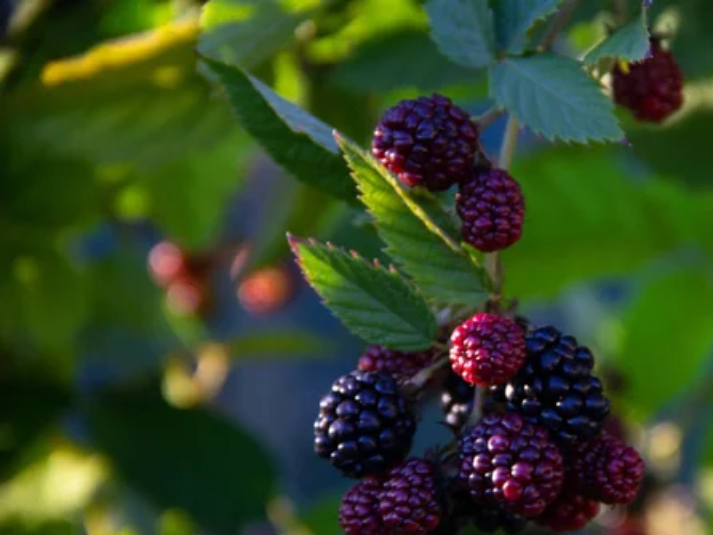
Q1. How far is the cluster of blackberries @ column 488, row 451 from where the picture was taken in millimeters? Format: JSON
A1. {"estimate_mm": 282}

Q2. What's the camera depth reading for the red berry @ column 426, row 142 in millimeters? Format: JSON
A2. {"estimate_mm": 287}

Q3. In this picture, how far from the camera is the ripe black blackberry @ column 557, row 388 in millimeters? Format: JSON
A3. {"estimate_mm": 288}

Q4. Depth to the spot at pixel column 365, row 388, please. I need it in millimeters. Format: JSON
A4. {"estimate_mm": 295}

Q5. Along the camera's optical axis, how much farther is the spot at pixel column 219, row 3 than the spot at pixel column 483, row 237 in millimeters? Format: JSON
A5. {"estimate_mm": 50}

